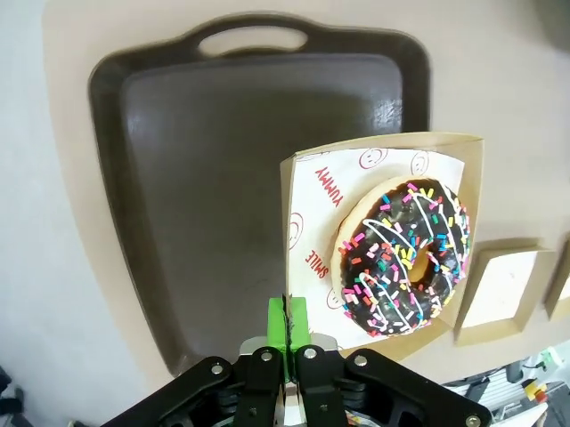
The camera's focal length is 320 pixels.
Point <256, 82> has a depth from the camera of 25 centimetres.
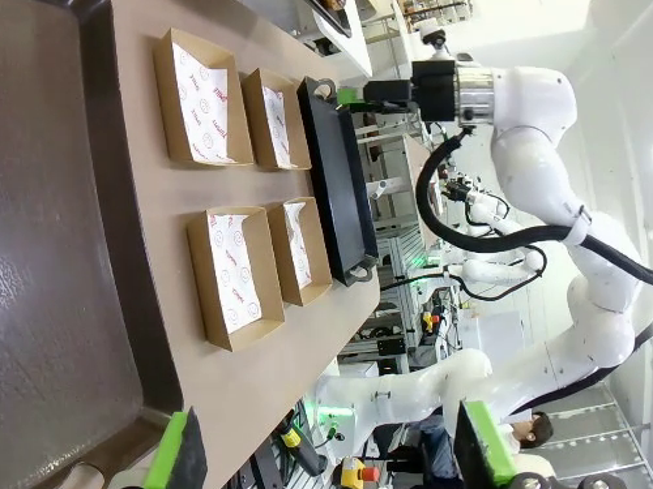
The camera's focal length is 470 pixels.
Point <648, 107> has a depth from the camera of 291 centimetres.
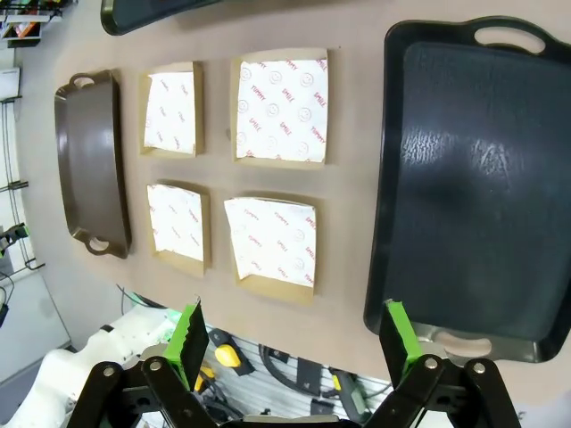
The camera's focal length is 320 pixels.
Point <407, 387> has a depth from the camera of 9 centimetres.
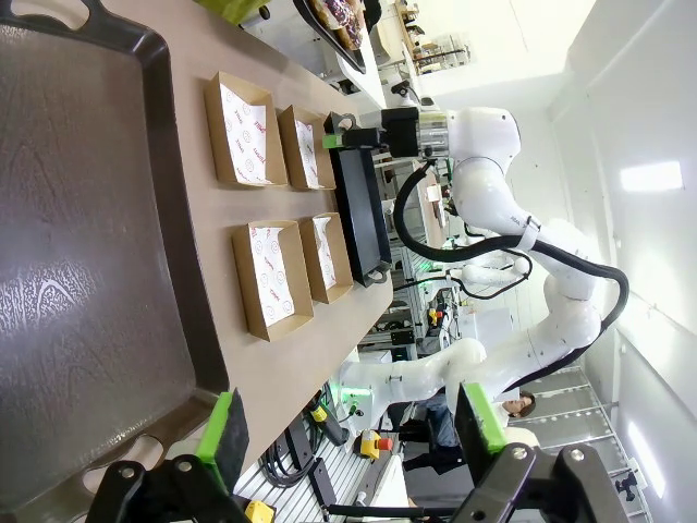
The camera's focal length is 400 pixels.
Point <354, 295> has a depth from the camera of 82 centimetres.
